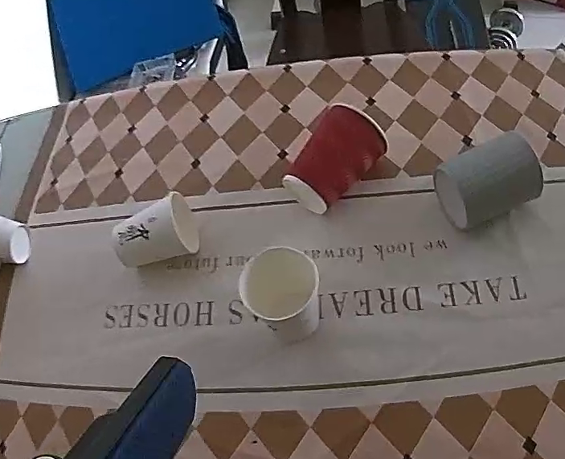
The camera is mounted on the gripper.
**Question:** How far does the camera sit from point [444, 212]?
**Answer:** About 54.5 cm.

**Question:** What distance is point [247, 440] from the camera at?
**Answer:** About 45.9 cm.

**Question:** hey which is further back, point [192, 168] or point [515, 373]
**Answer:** Point [192, 168].

